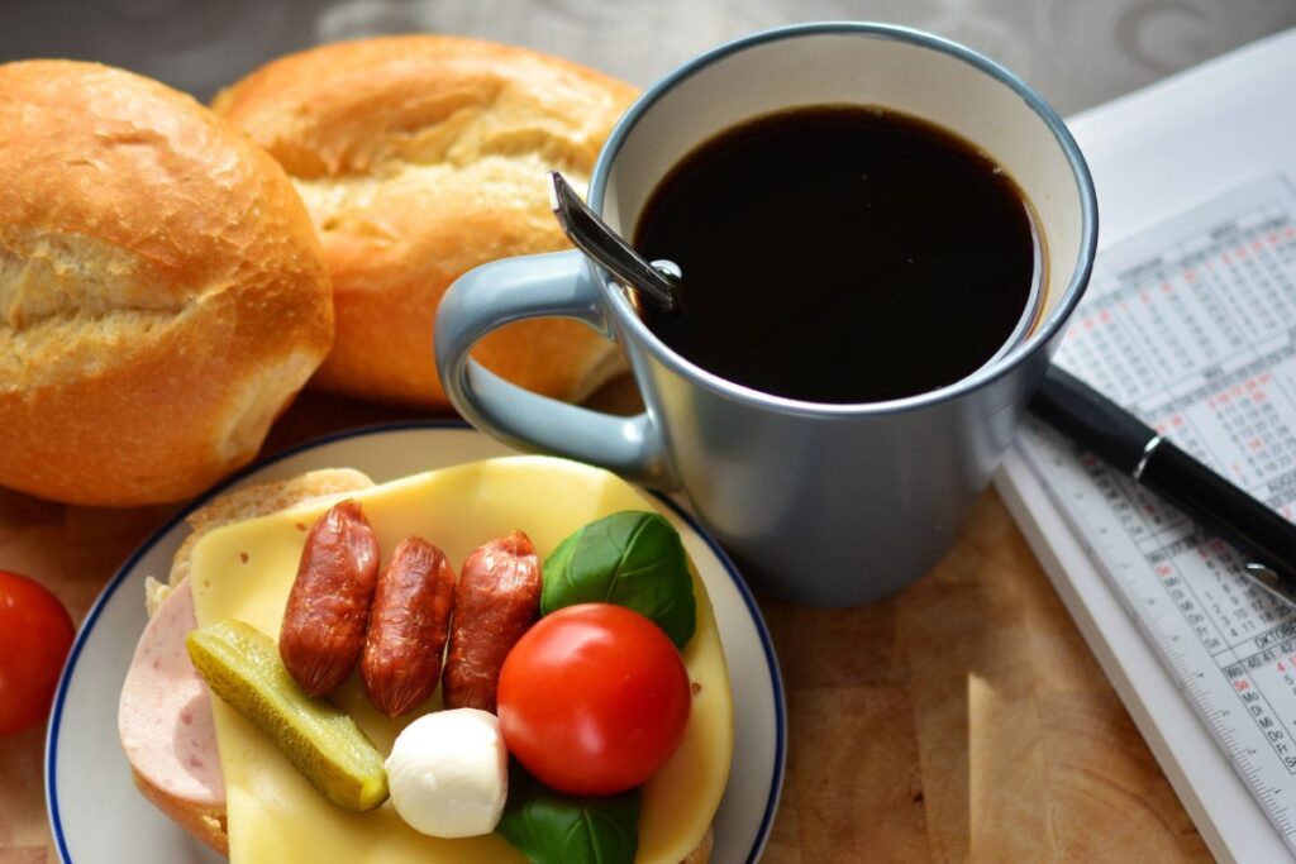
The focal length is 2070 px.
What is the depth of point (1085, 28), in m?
0.56
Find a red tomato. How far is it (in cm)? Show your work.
Location: (594, 700)
Endpoints: (524, 764), (665, 634)
Size in pixels = sqrt((665 - 524)**2 + (764 - 634)**2) = 192 px
Physical size ~ 3.6 cm
Depth = focal length * physical size / size in pixels = 2070 * 3.6 / 192 = 38.8 cm
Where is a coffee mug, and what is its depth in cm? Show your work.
Location: (757, 442)
Endpoints: (643, 478), (1027, 90)
Size in pixels = sqrt((1027 - 643)**2 + (478 - 90)**2) = 546 px
Physical size ~ 10.9 cm
Depth = focal length * physical size / size in pixels = 2070 * 10.9 / 546 = 41.3 cm
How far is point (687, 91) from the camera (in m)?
0.42
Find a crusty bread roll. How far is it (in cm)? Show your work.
Location: (430, 195)
Endpoints: (372, 39), (532, 388)
Size in pixels = sqrt((532 - 372)**2 + (388 - 39)**2) = 384 px
Physical size ~ 8.9 cm
Depth = focal length * physical size / size in pixels = 2070 * 8.9 / 384 = 48.0 cm
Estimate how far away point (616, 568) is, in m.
0.41
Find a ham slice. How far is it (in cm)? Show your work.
Location: (171, 710)
Endpoints: (163, 601), (184, 801)
Size in pixels = sqrt((184 - 163)**2 + (801 - 601)**2) = 201 px
Physical size ~ 4.1 cm
Depth = focal length * physical size / size in pixels = 2070 * 4.1 / 201 = 42.2 cm
